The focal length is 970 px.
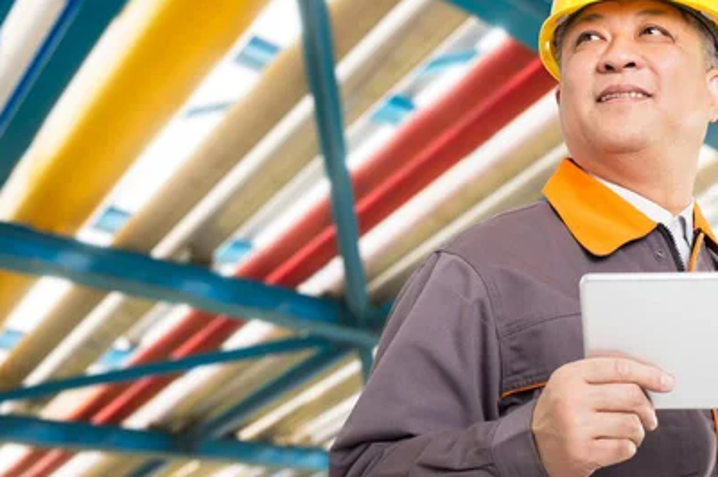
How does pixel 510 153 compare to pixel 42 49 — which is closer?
pixel 42 49

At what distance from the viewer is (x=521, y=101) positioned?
4.86 meters

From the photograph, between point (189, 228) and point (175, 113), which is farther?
point (189, 228)

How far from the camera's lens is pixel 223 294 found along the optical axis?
602 centimetres

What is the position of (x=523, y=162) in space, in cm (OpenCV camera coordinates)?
(94, -44, 555)

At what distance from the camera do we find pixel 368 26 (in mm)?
4518

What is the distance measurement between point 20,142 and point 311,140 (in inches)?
59.5

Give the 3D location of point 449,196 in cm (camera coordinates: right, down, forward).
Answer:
(55, -26, 589)

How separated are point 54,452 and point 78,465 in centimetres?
68

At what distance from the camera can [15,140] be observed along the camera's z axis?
4.61 m

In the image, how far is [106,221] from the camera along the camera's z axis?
7.23 meters

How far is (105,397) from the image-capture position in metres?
8.68

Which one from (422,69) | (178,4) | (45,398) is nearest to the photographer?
(178,4)

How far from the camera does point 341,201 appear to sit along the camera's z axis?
4909 millimetres

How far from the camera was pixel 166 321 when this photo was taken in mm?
7769

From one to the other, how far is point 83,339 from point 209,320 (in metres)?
1.08

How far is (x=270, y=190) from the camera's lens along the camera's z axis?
574 centimetres

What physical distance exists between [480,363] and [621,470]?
0.25 metres

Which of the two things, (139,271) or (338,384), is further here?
(338,384)

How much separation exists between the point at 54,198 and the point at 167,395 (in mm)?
4144

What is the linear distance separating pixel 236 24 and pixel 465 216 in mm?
2471

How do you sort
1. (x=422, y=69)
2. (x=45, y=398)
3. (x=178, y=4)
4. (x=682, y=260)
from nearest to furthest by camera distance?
(x=682, y=260) → (x=178, y=4) → (x=422, y=69) → (x=45, y=398)

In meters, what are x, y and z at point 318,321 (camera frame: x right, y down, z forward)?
(-0.26, 0.54, 6.31)
